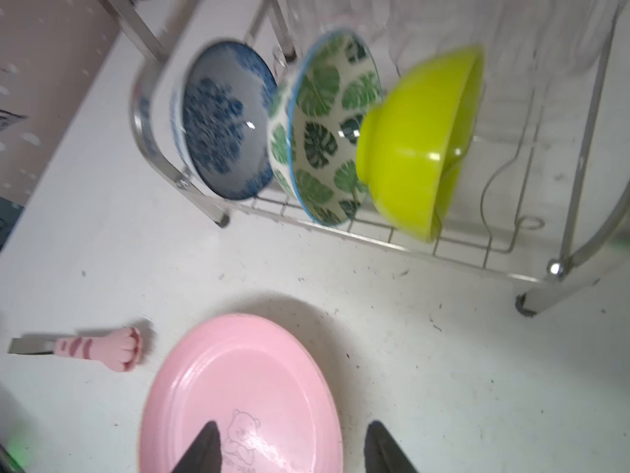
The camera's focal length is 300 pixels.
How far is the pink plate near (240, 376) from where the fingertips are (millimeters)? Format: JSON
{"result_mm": 215}
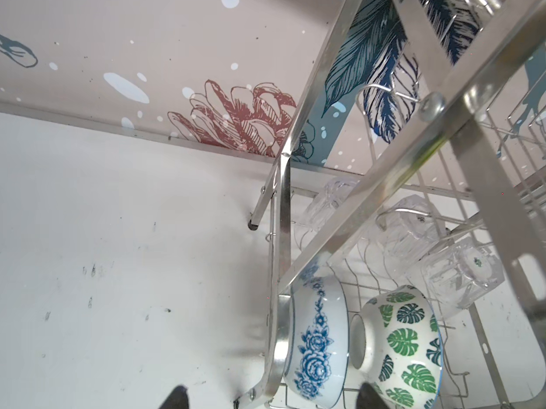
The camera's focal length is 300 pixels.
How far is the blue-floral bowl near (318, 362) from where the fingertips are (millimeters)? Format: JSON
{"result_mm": 160}
